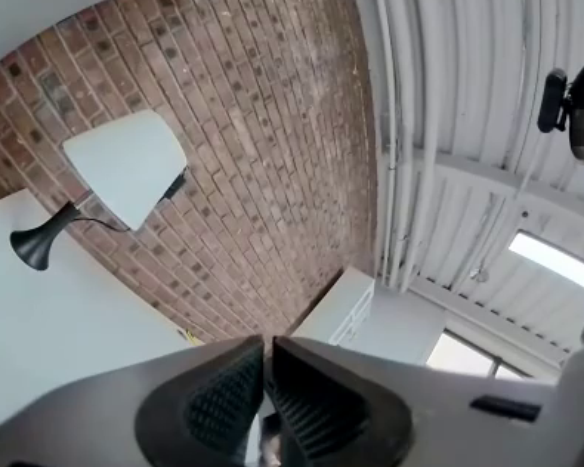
depth of the spot at (x=129, y=82)
Answer in metres. Reply in plain English.
Answer:
The spot at (x=129, y=82) is at a depth of 0.48 m.
Estimate the camera's range to the spot at (x=340, y=207). Answer in metres. Reply in plain English.
Answer:
The spot at (x=340, y=207) sits 1.66 m from the camera.
Give an estimate of the distance between the spot at (x=404, y=272) and the spot at (x=334, y=49). Answer in metres. Reply in plain English.
Answer:
The vector from the spot at (x=404, y=272) to the spot at (x=334, y=49) has a length of 2.47 m.
how far apart the spot at (x=129, y=82) and the spot at (x=207, y=127)
Answer in metres. Reply in plain English.
Answer:
A straight line from the spot at (x=129, y=82) to the spot at (x=207, y=127) would be 0.31 m long.
is the spot at (x=404, y=272) nearer to camera compared to the spot at (x=257, y=308)
Reply YES or NO.
Answer:
NO
Please tell me the depth of the spot at (x=207, y=127) as seen from the camera. Answer in metres. Reply in plain English.
Answer:
From where the picture was taken, the spot at (x=207, y=127) is about 0.72 m away.
